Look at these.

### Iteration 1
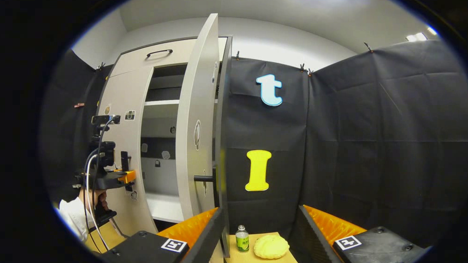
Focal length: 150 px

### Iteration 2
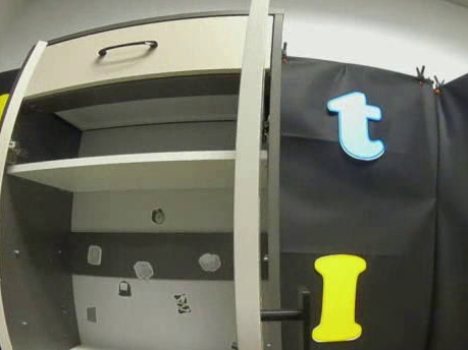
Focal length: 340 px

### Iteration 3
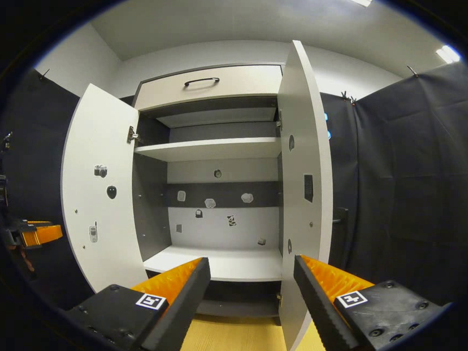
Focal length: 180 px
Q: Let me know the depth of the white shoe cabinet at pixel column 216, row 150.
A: 54.4 cm
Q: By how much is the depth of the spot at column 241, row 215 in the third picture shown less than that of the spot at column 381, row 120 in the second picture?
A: 31.5 cm
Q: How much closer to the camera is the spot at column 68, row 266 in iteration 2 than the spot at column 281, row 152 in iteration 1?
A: 25.3 cm
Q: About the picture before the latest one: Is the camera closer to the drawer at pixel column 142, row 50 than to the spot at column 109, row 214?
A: Yep
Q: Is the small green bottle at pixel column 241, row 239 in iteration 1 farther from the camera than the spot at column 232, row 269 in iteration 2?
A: Nope
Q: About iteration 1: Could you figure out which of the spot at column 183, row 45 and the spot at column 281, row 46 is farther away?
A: The spot at column 281, row 46
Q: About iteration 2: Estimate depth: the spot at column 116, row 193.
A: 78.8 cm
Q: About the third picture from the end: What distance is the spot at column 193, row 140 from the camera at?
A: 21.4 cm
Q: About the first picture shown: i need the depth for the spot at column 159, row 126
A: 72.9 cm
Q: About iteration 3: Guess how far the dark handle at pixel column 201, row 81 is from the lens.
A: 48.5 cm
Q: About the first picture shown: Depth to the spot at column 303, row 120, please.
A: 102.8 cm
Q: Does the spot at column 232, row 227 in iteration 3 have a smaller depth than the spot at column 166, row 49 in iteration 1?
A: Nope
